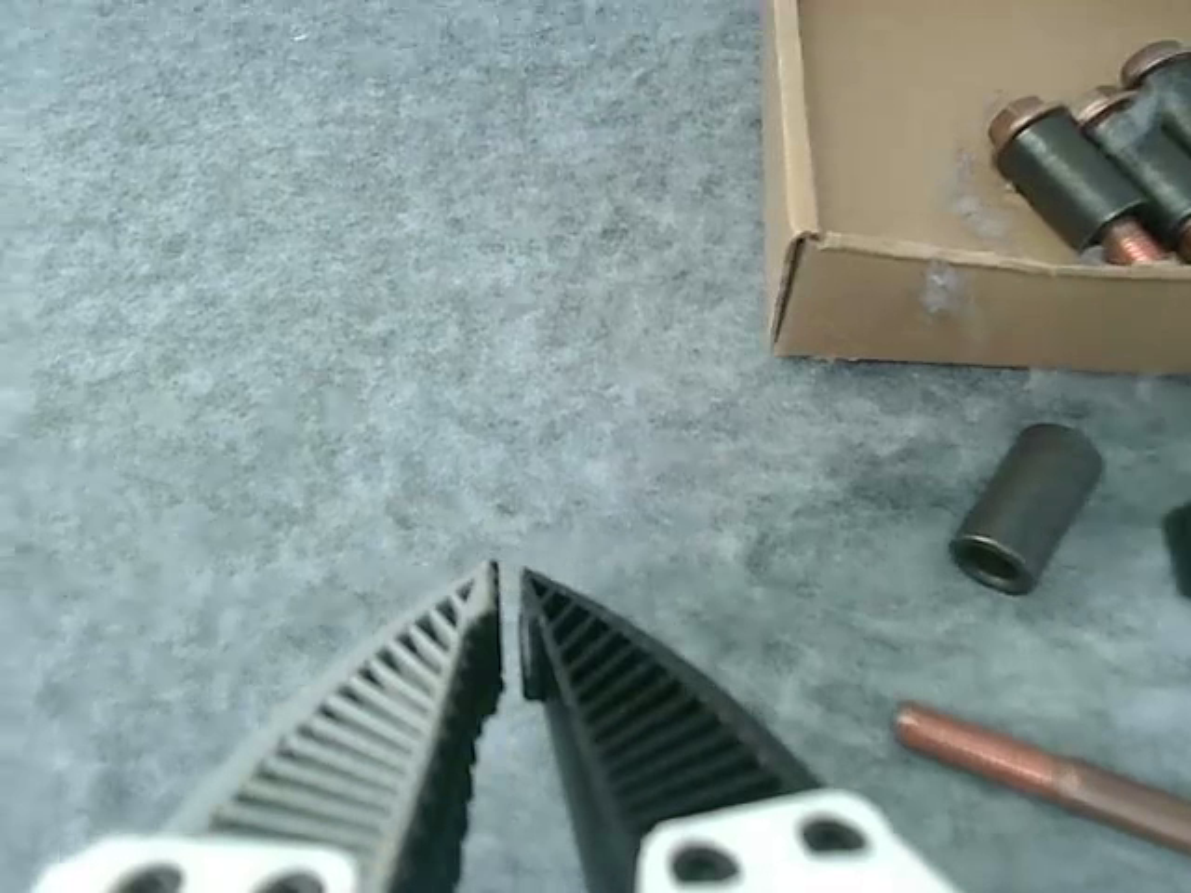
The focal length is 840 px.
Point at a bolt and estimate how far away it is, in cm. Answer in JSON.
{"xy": [1041, 773], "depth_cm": 14.7}
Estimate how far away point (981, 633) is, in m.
0.165
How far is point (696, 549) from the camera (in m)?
0.177
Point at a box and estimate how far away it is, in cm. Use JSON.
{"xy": [929, 306], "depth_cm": 17.0}
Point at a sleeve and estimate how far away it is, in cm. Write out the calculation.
Pixel: (1030, 506)
Opposite edges: (980, 583), (1075, 428)
Span in pixels = sqrt((1075 - 980)^2 + (583 - 428)^2) = 182 px
Actual span ≈ 3.7 cm
Distance from the camera = focal length * actual span / span in pixels = 840 * 3.7 / 182 = 17.1 cm
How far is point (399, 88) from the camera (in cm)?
24.9
